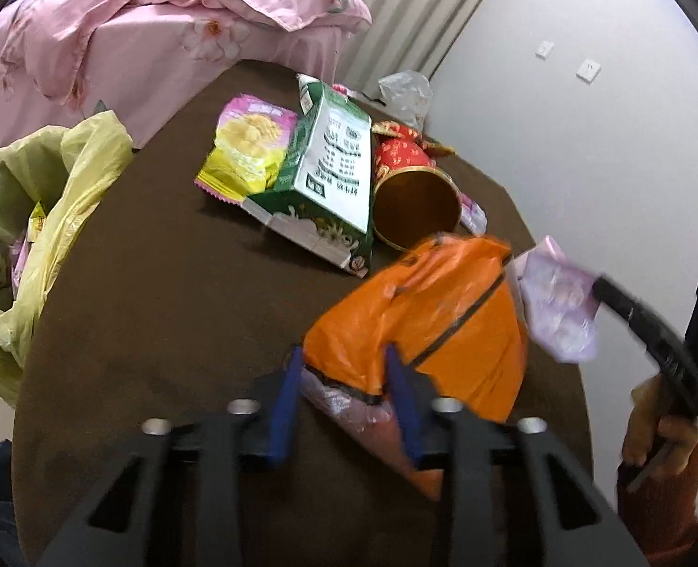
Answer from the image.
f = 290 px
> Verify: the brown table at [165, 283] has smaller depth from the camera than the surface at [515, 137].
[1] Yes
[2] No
1
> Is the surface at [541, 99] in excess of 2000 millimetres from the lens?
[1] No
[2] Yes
1
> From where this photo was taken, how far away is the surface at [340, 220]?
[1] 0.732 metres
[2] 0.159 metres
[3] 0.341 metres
2
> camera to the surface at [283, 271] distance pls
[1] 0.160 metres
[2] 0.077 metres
1
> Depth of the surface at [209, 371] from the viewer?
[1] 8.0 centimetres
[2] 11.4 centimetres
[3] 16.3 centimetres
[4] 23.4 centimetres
2
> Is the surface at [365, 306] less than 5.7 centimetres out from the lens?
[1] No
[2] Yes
1
